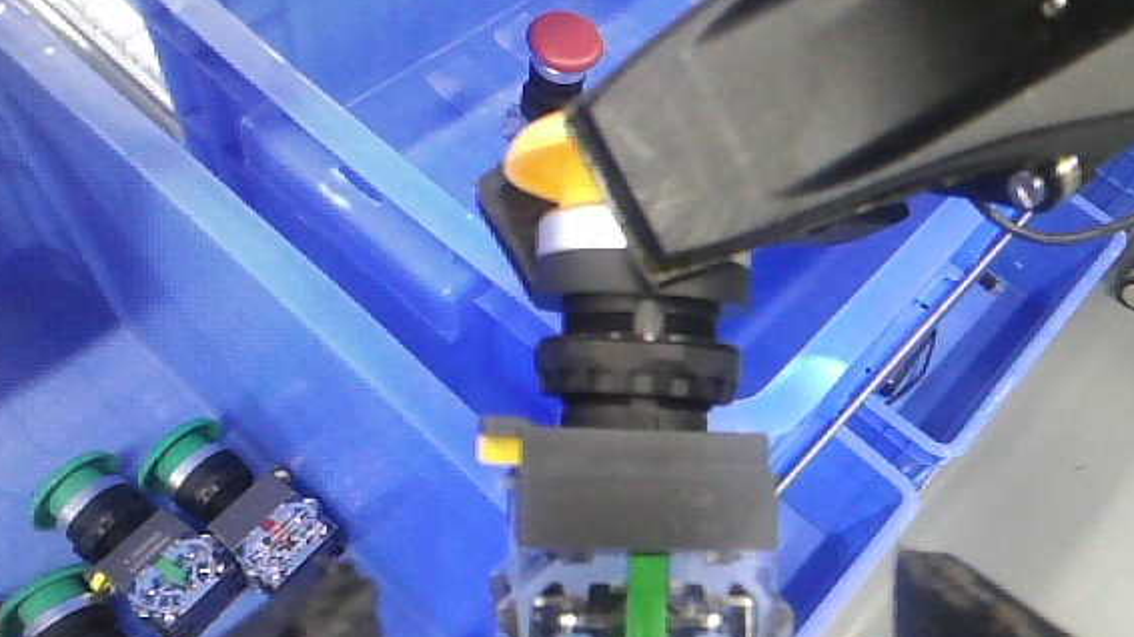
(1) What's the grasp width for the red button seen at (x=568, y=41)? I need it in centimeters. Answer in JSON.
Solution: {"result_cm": 3.8}
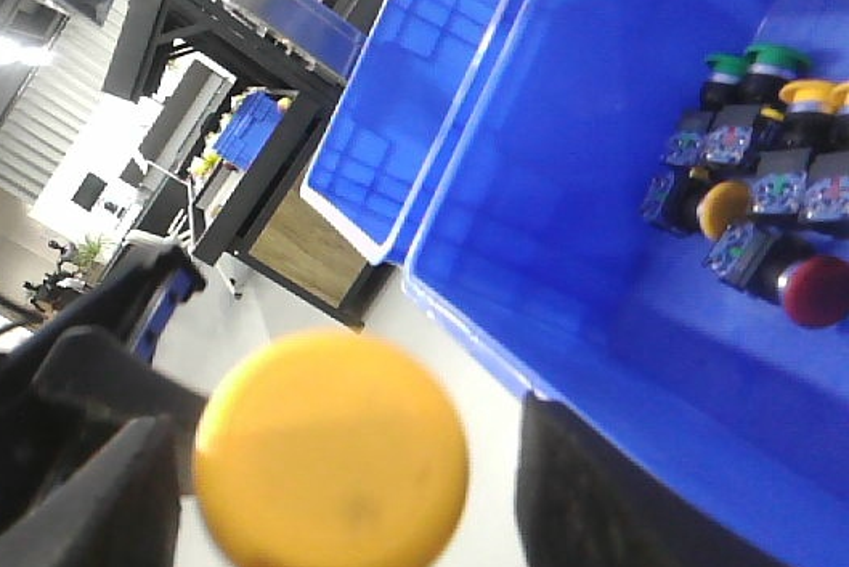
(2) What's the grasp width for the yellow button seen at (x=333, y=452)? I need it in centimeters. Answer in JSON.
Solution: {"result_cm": 3.7}
